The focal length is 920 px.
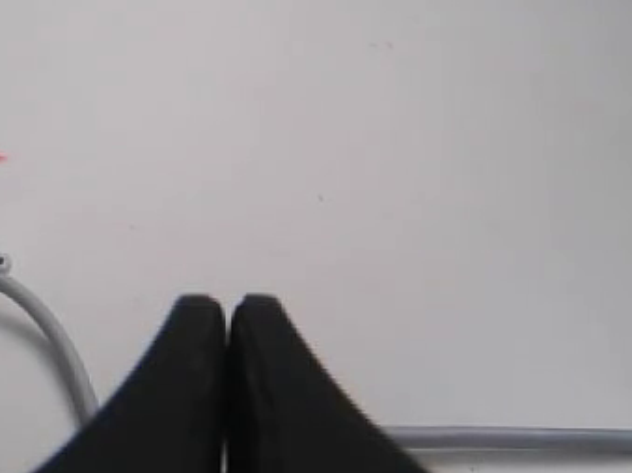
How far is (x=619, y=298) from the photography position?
41.9 centimetres

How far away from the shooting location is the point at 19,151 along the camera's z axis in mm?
467

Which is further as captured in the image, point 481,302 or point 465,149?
point 465,149

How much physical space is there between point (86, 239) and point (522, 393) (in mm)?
198

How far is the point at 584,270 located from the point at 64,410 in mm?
236

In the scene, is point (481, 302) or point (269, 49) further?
point (269, 49)

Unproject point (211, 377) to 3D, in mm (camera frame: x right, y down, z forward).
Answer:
(-11, 14, 94)

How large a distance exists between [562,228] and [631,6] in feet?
0.93

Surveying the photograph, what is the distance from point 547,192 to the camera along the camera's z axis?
0.48 metres

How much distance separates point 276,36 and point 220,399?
1.693 feet

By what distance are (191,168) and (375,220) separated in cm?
9.8

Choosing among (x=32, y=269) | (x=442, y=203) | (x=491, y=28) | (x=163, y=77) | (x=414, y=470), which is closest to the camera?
(x=414, y=470)

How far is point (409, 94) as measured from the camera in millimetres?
545

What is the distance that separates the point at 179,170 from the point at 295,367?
0.38m

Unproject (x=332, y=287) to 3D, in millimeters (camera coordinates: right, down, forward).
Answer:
(7, 22, 407)

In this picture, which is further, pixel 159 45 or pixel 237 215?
pixel 159 45

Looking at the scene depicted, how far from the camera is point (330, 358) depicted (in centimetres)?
37.5

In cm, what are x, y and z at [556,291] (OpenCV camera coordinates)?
(10.3, 2.3, 42.0)

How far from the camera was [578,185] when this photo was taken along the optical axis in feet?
1.59

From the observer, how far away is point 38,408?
0.34m

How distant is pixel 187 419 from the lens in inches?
3.36

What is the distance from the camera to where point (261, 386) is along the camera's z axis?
9.3 cm

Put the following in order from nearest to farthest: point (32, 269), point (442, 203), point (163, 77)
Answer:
1. point (32, 269)
2. point (442, 203)
3. point (163, 77)
